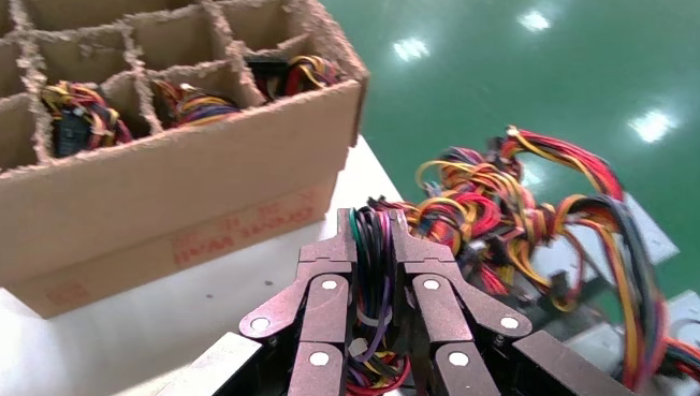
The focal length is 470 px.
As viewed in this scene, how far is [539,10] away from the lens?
7.683ft

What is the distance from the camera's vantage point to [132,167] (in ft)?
1.291

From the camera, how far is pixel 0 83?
1.502ft

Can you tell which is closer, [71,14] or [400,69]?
[71,14]

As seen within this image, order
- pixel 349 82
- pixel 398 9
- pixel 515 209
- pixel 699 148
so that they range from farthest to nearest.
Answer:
1. pixel 398 9
2. pixel 699 148
3. pixel 349 82
4. pixel 515 209

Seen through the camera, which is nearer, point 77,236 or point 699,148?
point 77,236

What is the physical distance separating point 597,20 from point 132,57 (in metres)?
2.440

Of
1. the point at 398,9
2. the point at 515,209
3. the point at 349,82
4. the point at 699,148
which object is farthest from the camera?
the point at 398,9

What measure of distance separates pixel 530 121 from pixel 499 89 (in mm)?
197

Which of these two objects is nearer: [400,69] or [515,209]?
[515,209]

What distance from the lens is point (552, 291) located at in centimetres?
35.2

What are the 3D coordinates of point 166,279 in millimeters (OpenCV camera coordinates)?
(-238, 106, 597)

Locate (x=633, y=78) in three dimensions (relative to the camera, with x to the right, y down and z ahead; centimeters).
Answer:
(123.5, -51.7, 207.9)

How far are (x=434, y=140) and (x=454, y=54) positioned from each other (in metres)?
0.517

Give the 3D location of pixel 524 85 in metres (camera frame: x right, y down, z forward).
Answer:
(0.742, -0.479, 2.034)

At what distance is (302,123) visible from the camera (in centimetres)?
46.0

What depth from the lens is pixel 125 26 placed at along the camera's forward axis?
0.484 metres

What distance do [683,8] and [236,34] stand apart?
2725mm

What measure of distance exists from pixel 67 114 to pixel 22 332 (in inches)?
11.88

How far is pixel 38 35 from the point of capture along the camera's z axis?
0.451 metres

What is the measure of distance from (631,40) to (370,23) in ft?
4.048

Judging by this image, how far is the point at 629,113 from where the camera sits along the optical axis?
6.394ft

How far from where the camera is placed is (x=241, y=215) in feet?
1.801
